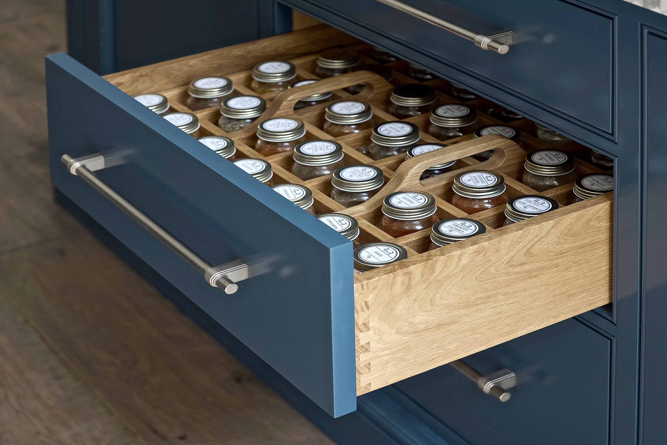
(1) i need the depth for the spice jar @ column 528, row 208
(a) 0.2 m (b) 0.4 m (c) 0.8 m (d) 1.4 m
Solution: (d)
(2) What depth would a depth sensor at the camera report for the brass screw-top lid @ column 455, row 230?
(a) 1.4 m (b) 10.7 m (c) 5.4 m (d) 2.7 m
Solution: (a)
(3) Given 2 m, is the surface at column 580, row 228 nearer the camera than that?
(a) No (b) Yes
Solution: (b)
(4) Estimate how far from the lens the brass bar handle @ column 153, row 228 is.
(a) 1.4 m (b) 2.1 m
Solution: (a)
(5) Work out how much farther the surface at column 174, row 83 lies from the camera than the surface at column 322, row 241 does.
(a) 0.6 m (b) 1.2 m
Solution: (a)
